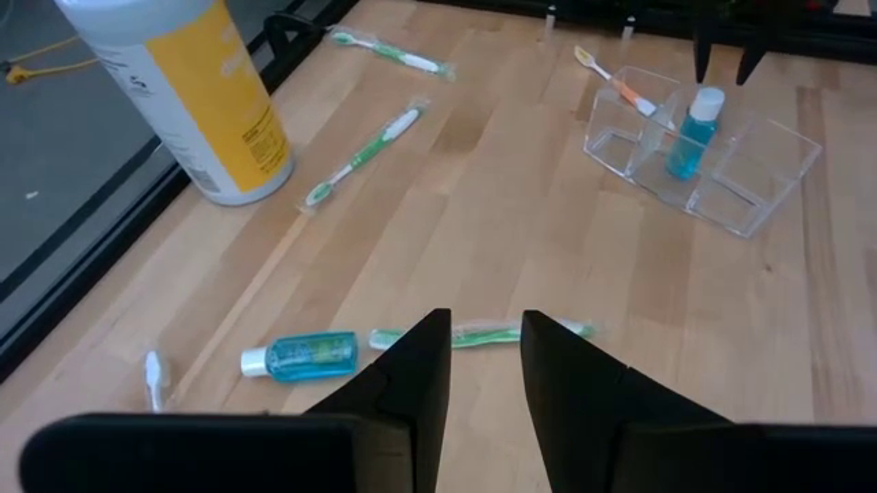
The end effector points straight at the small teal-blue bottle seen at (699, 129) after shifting 226 millimeters right and 22 millimeters up.
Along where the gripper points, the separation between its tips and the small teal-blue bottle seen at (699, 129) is 324 millimeters.
